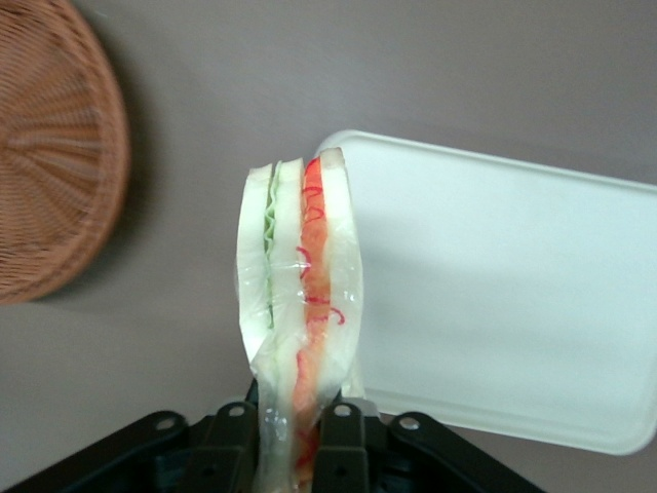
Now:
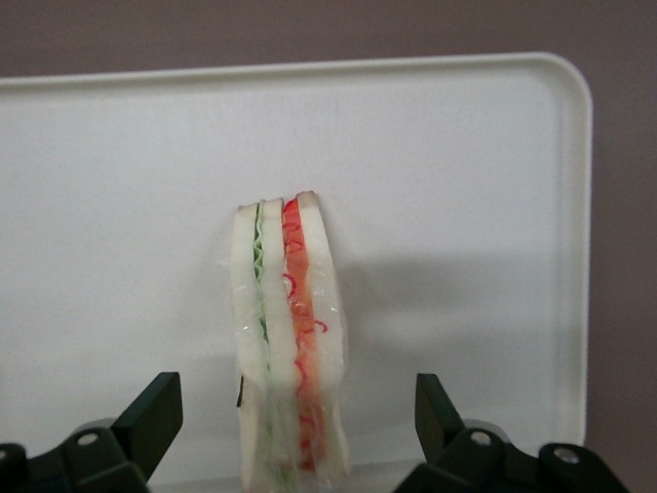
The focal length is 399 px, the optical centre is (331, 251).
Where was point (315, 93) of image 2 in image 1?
[557, 183]
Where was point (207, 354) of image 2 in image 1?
[436, 321]
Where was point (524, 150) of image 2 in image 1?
out of view
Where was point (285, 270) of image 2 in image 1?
moved
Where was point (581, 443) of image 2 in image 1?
[649, 440]
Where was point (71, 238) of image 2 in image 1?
[382, 232]
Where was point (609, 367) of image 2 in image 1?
out of view
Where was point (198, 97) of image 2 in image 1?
[486, 168]
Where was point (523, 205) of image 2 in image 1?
out of view
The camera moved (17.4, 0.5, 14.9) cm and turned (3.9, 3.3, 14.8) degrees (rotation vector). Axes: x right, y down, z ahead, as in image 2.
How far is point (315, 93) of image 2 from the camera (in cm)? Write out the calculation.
Match in image 1: (557, 183)
Lens distortion: small
Corrected for the turn = (557, 183) rotated by (-3.9, -3.3, -14.8) degrees = (505, 162)
Disparity in x = 505 - 315 = 190 px
Pixels from centre = 505 - 331 = 174 px
Depth = (focal length * move right - pixels from centre * move ahead) / disparity = (399 * 17.4 - 174 * 14.9) / 190 = (6942.6 - 2592.6) / 190 = 4350 / 190 = 22.9 cm
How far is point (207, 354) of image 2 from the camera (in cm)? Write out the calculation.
Match in image 1: (436, 321)
Lens distortion: small
Corrected for the turn = (436, 321) rotated by (-3.9, -3.3, -14.8) degrees = (431, 322)
Disparity in x = 431 - 207 = 224 px
Pixels from centre = 431 - 331 = 100 px
Depth = (focal length * move right - pixels from centre * move ahead) / disparity = (399 * 17.4 - 100 * 14.9) / 224 = (6942.6 - 1490) / 224 = 5452.6 / 224 = 24.3 cm
